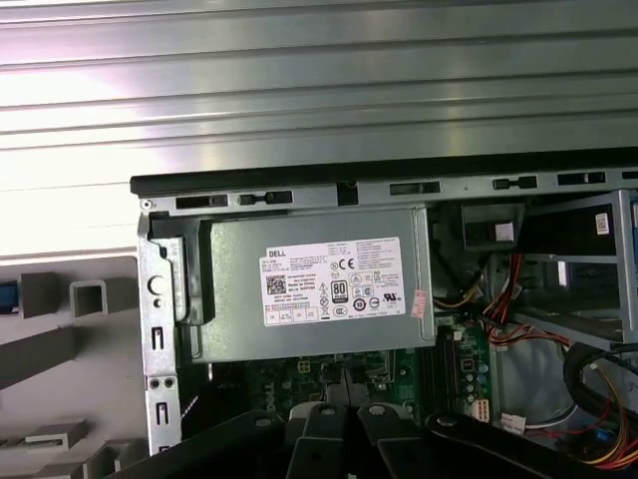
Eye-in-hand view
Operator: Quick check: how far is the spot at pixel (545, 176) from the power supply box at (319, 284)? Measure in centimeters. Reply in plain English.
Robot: Taking depth into account, the spot at pixel (545, 176) and the power supply box at (319, 284) are 13.5 centimetres apart.
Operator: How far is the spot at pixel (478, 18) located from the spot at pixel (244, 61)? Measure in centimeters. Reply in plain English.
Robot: A straight line from the spot at pixel (478, 18) to the spot at pixel (244, 61) would be 23.0 centimetres long.
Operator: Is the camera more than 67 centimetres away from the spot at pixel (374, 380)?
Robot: Nope.
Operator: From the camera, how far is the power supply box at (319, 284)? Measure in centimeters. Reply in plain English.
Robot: The depth of the power supply box at (319, 284) is 21.5 centimetres.
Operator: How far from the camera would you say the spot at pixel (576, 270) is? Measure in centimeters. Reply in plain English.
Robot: The spot at pixel (576, 270) sits 36.6 centimetres from the camera.
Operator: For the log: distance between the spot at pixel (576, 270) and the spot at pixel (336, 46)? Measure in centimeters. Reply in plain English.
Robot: The Euclidean distance from the spot at pixel (576, 270) to the spot at pixel (336, 46) measures 31.0 centimetres.
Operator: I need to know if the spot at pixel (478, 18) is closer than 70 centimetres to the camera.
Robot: Yep.
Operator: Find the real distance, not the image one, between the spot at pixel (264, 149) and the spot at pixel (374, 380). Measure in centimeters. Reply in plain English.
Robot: Between the spot at pixel (264, 149) and the spot at pixel (374, 380), the distance is 23.3 centimetres.
